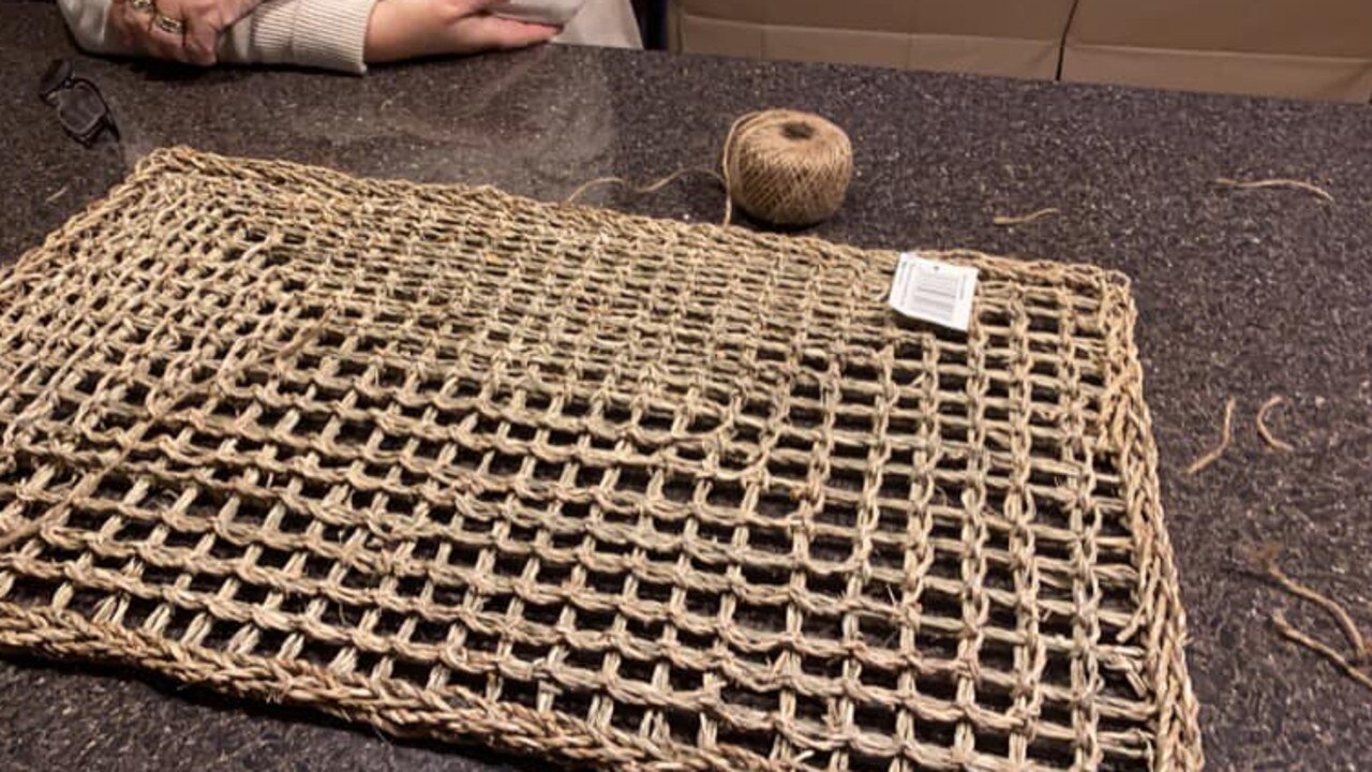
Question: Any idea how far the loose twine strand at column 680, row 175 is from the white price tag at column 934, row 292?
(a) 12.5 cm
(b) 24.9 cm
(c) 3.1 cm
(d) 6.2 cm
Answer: (b)

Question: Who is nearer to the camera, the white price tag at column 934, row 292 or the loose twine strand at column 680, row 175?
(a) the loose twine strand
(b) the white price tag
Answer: (b)

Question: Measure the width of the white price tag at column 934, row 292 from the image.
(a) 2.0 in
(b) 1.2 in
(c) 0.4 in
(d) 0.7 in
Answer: (a)

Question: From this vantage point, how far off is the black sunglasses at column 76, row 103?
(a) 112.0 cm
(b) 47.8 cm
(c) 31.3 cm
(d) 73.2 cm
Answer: (a)

